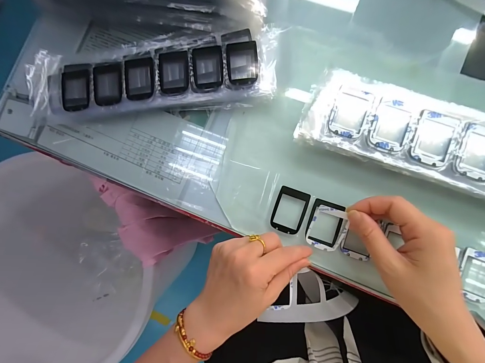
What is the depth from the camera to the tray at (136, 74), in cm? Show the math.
Opposite edges: (28, 89), (275, 63)
True size across the line of sight ≈ 31.2 cm
Size in pixels = √((275 - 28)² + (89 - 63)²) = 248 px
Focal length ≈ 240 px
Distance from the camera = focal length · true size / size in pixels = 240 · 31.2 / 248 = 30.2 cm
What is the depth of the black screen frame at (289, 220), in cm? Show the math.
Opposite edges: (296, 190), (282, 232)
True size across the line of sight ≈ 5.2 cm
Size in pixels = √((296 - 282)² + (232 - 190)²) = 44 px
Distance from the camera = focal length · true size / size in pixels = 240 · 5.2 / 44 = 28.4 cm
